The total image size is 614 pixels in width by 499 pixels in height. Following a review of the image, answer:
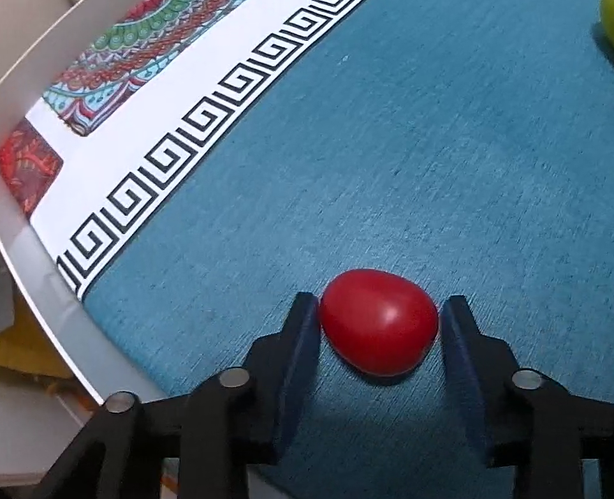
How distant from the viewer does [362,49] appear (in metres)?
0.170

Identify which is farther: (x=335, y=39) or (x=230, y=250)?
(x=335, y=39)

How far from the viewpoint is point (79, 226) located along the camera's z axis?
15.6cm

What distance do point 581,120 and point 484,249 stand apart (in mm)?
85

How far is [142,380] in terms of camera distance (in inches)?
5.02

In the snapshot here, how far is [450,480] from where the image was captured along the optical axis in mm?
104

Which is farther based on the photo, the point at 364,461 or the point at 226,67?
the point at 226,67

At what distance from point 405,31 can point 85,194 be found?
17.5cm

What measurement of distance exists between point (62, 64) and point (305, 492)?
0.248 metres

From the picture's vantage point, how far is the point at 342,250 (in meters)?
0.138

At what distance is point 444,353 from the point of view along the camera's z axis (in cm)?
10.9

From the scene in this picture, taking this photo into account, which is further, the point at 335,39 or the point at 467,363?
the point at 335,39

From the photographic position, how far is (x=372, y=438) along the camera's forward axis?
11.4cm

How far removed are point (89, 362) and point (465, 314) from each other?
0.131m

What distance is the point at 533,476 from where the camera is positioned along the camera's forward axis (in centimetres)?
4.8

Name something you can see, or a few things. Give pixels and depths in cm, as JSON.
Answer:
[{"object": "oval red tomato", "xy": [379, 322], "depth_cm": 10.5}, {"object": "blue cloth", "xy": [449, 134], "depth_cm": 14.7}]

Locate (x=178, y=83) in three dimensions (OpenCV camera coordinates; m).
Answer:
(-0.068, -0.081, 0.180)

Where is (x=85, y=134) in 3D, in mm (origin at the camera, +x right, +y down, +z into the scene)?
(-120, -55, 177)
